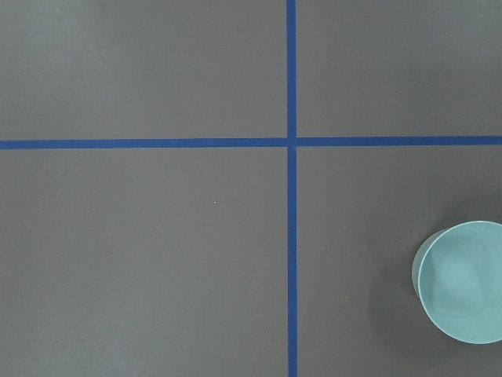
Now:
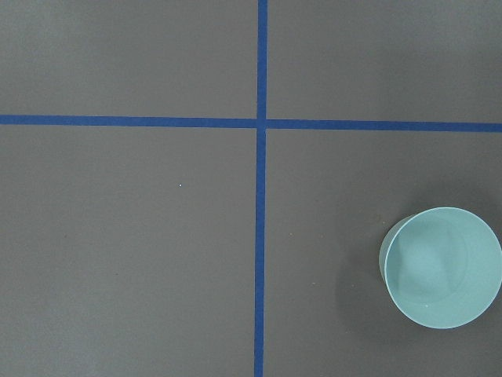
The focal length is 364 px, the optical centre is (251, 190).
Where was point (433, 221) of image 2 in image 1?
[466, 235]
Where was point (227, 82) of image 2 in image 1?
[258, 103]
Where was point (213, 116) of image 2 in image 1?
[246, 136]
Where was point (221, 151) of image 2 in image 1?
[254, 169]
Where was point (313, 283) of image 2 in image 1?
[346, 298]
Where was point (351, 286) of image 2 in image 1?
[384, 300]
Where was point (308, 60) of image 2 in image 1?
[336, 80]
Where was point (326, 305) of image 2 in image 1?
[359, 319]
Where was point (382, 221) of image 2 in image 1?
[414, 235]
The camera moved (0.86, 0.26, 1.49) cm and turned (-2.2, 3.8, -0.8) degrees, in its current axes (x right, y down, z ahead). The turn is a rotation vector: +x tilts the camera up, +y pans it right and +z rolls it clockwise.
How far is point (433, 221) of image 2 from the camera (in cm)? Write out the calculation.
Match in image 1: (466, 235)
Lens distortion: small
With the camera's turn undone = (466, 235) rotated by (2.2, -3.8, 0.8) degrees = (433, 222)
Disparity in y = 222 - 221 = 1 px, too small to triangulate
Depth by eye ≈ 40.2 cm
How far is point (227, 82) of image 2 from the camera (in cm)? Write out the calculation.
Match in image 1: (258, 103)
Lens distortion: small
With the camera's turn undone = (258, 103) rotated by (2.2, -3.8, 0.8) degrees = (235, 88)
Disparity in x = 235 - 227 = 8 px, too small to triangulate
Depth by eye ≈ 39.1 cm
